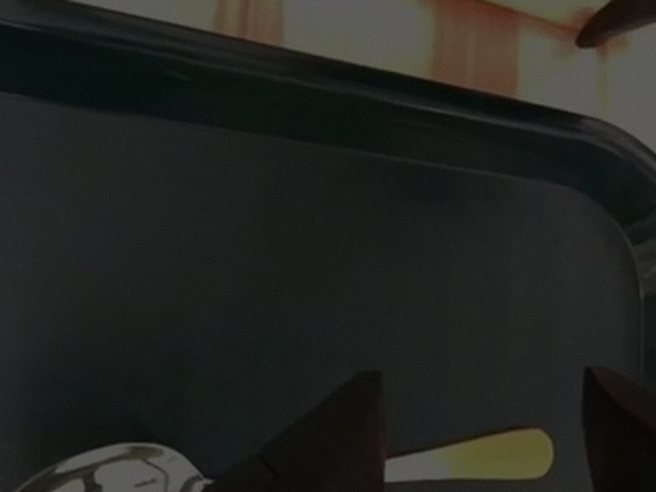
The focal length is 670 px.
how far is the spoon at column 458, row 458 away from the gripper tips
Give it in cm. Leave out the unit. 12.6
